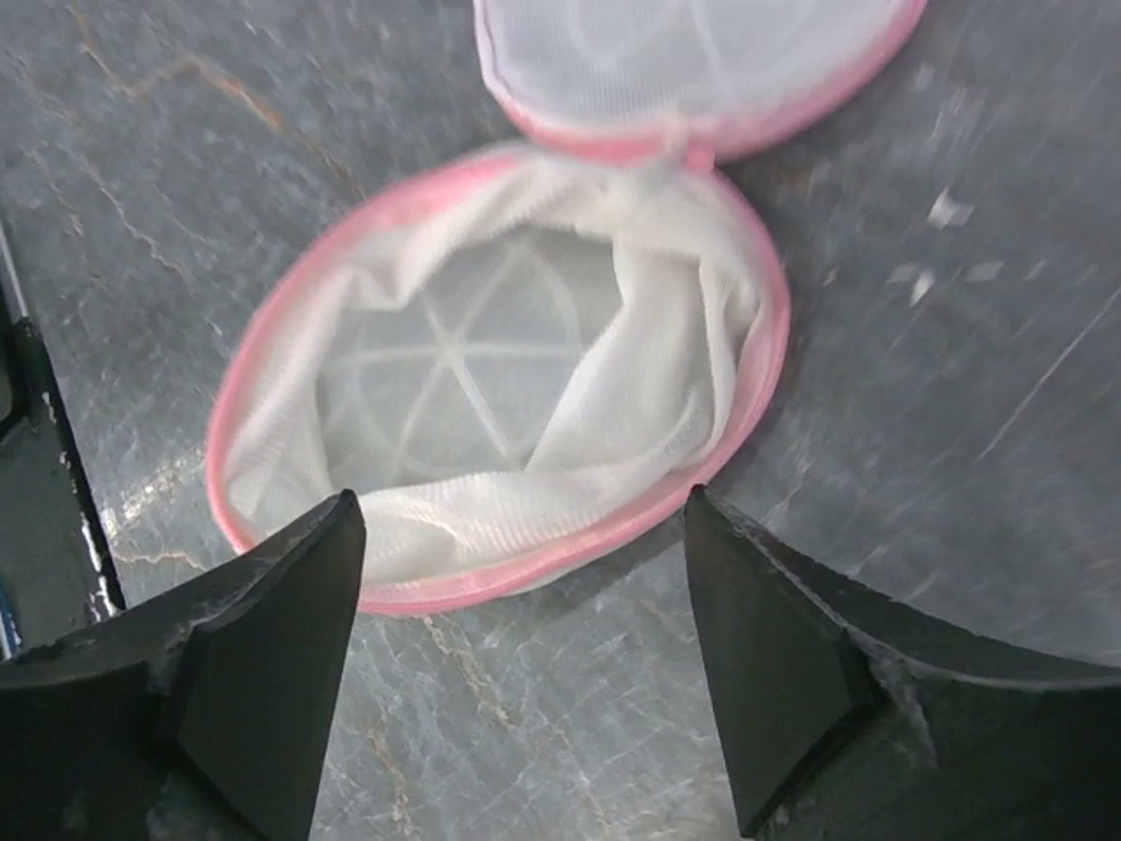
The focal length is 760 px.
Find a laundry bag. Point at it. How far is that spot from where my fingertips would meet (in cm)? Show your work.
Where the fingertips would meet: pixel (522, 508), depth ≈ 15.0 cm
Laundry bag: pixel (505, 368), depth ≈ 26.9 cm
Ahead = object depth − fingertip depth = 26.9 − 15.0 = 11.9 cm
Right of the fingertips ≈ -0.7 cm
Down from the fingertips ≈ -3.6 cm
Straight-line distance = √(ahead² + right² + down²) = √(11.9² + (-0.7)² + (-3.6)²) = 12.5 cm
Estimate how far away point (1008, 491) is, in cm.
21.4
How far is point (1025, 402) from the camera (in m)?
0.216
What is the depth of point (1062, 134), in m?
0.223
